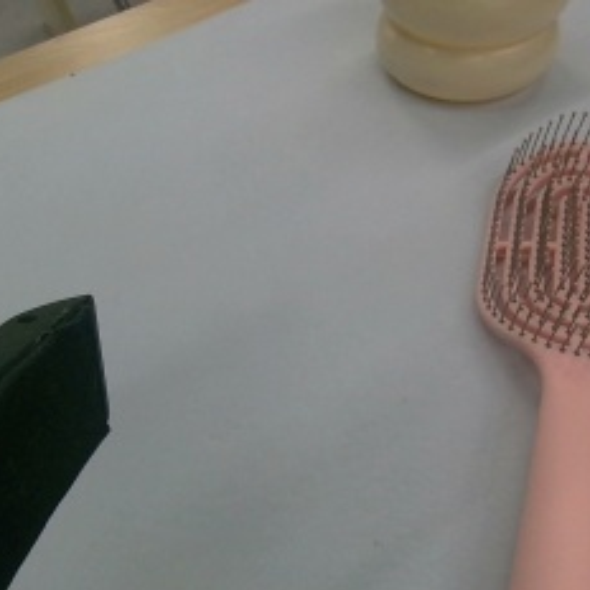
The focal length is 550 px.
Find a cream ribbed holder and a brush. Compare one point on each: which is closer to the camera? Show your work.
Cream ribbed holder: pixel (466, 49), depth ~ 28.6 cm
Brush: pixel (578, 291), depth ~ 22.0 cm
Depths: 22.0 < 28.6
Closer: brush
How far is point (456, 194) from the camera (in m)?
0.274
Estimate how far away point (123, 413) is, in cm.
21.6
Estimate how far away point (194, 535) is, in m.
0.188
